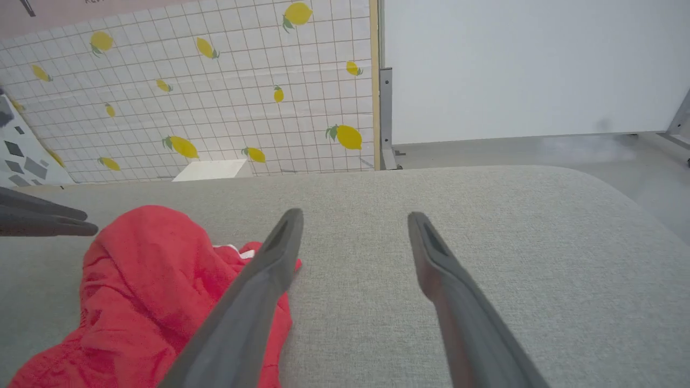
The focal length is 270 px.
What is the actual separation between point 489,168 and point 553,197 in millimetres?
94

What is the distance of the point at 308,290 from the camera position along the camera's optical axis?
238 millimetres

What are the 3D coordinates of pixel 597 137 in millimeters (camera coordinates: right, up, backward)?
(1025, 226, -1054)

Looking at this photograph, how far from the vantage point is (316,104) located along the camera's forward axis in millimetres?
833

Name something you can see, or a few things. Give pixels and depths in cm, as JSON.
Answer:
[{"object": "garment", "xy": [140, 280], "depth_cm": 21.3}, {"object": "lemon-patterned panel", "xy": [215, 81], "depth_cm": 80.6}]

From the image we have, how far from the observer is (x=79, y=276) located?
0.27 metres

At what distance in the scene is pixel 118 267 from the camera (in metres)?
0.22

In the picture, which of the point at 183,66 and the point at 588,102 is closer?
the point at 183,66

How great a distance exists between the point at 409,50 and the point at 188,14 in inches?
26.21

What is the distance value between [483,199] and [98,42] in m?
1.09

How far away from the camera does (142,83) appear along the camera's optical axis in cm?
81.8

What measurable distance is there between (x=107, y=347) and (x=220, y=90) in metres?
0.81

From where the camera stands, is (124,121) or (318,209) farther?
(124,121)

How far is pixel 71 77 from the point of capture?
814mm

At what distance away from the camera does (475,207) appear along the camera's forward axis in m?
0.31

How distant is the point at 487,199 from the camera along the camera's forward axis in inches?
12.84

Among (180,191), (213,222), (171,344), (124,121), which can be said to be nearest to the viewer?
(171,344)

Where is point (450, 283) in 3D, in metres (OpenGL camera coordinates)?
(0.030, -0.025, -0.075)
